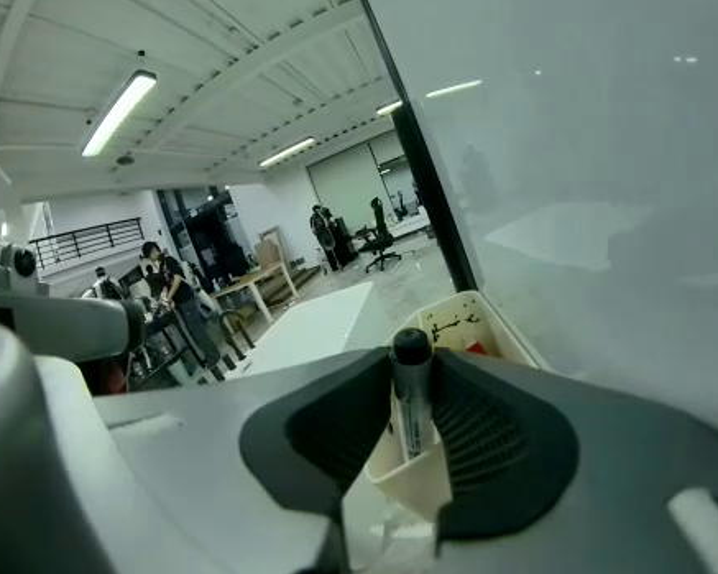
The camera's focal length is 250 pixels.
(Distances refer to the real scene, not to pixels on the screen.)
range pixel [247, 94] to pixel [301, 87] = 0.73 m
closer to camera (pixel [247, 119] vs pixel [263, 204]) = Pixel [247, 119]
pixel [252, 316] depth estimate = 4.84 m
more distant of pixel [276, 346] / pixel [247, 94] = Pixel [247, 94]
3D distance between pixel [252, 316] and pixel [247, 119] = 3.39 m
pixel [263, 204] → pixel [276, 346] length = 3.78 m
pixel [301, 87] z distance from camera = 2.68 m
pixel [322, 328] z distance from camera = 1.51 m
